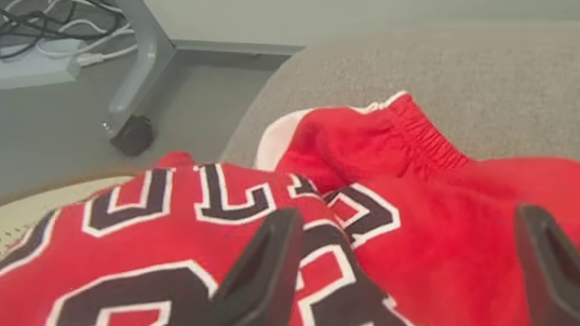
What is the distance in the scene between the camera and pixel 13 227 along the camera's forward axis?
82.7 cm

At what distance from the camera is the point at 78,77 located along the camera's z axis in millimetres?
1354

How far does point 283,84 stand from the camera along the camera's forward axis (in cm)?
38.0

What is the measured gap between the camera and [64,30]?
1.42 m

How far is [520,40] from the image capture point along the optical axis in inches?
13.45

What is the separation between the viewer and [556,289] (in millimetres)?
74

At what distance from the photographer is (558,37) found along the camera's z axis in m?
0.33

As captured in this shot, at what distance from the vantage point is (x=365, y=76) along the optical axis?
1.184 ft

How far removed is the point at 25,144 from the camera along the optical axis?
1.30 meters
